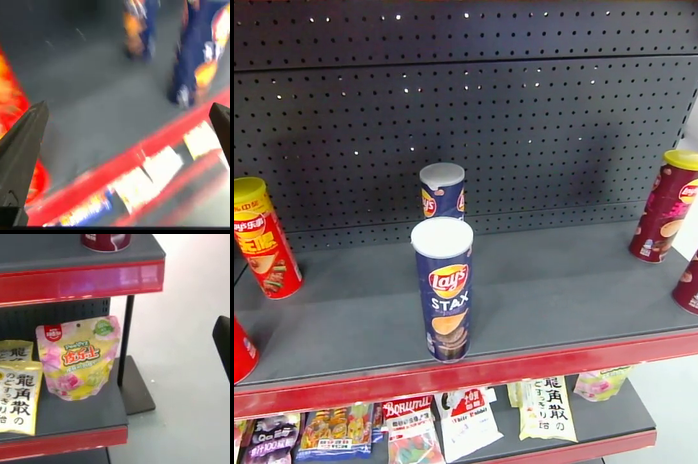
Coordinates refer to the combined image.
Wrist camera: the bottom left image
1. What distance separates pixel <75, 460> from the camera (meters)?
1.038 meters
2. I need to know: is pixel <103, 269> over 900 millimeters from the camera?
no
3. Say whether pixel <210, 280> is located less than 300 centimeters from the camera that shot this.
yes
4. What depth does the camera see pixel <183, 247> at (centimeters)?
225.1 centimeters
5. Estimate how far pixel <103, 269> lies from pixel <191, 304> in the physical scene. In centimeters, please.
158.7 centimeters
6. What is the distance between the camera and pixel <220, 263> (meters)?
2.186 meters
